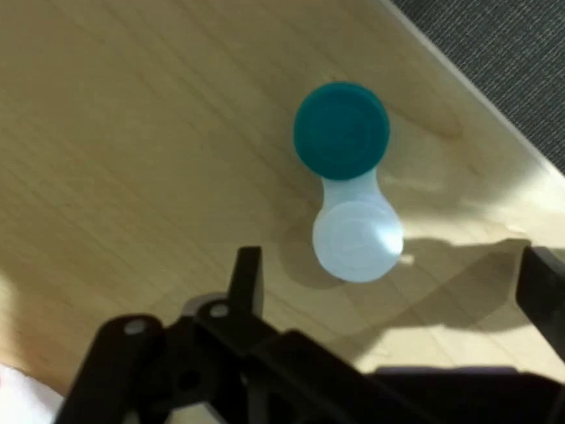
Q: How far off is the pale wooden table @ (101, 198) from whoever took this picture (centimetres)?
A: roughly 17.9 cm
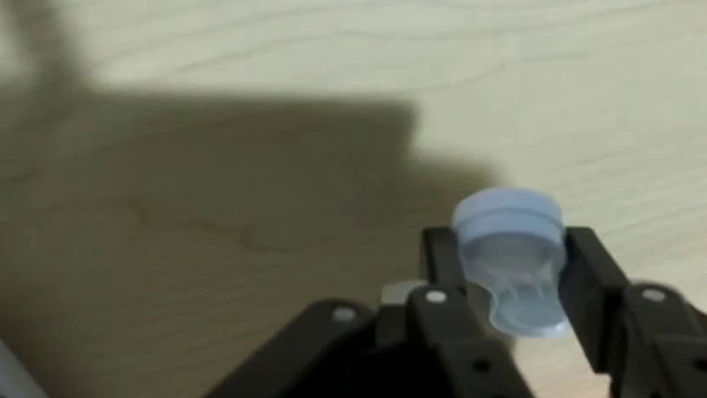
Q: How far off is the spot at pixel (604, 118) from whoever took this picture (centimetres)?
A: roughly 18.3 cm
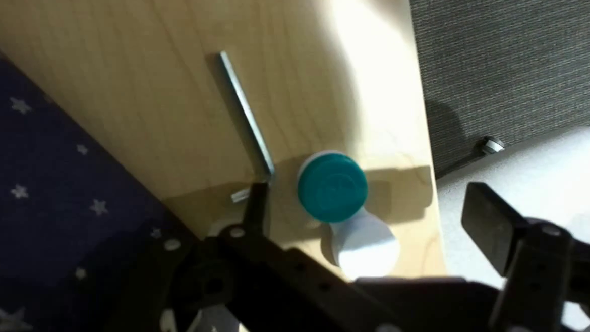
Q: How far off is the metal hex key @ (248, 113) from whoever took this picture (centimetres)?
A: roughly 15.6 cm
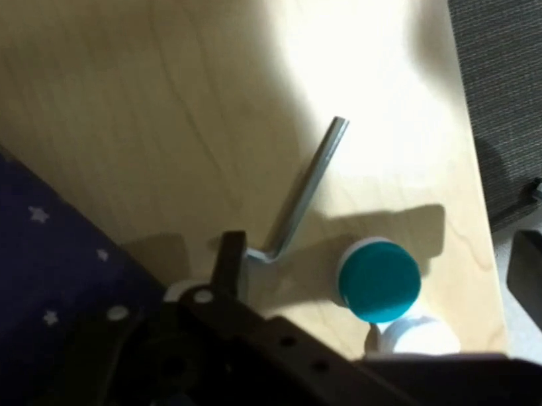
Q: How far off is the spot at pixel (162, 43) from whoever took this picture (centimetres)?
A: roughly 15.6 cm
